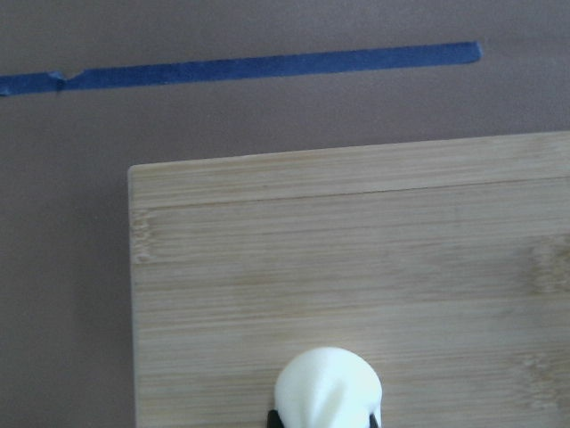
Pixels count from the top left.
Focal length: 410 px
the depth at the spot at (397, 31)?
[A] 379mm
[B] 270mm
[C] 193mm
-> [C]
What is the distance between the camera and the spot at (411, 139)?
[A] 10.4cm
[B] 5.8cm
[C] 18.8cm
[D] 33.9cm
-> [C]
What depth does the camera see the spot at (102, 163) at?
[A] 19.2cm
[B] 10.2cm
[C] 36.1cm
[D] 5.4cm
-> [A]
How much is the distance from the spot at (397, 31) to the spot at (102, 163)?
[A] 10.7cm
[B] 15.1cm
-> [B]
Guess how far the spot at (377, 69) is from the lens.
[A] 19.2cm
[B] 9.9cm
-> [A]
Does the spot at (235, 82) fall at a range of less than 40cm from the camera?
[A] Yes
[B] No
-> [A]
